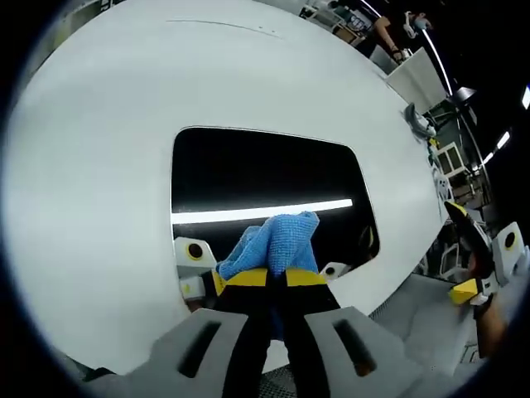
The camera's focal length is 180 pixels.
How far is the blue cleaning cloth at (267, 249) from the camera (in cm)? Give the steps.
Real size ≈ 3.6 cm
Opposite edges: (265, 221), (270, 272)
Size in the image = sqrt((270 - 265)^2 + (272 - 221)^2) = 51 px
Depth = focal length * real size / size in the image = 180 * 3.6 / 51 = 12.7 cm
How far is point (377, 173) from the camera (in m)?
0.260
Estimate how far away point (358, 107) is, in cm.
32.8
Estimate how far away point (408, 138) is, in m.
0.473
